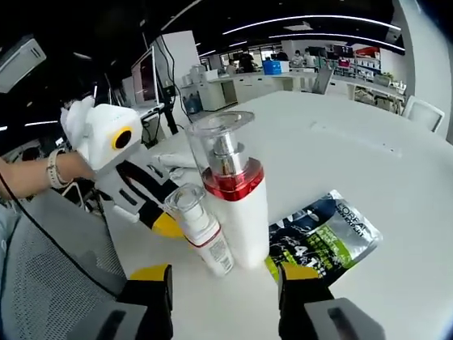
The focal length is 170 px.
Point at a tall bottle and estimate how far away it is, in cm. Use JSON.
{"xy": [233, 176], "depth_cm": 10.8}
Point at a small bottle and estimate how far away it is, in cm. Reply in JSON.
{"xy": [199, 225], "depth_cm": 12.3}
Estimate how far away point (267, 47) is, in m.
3.891
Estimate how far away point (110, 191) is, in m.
0.157
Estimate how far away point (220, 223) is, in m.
0.136
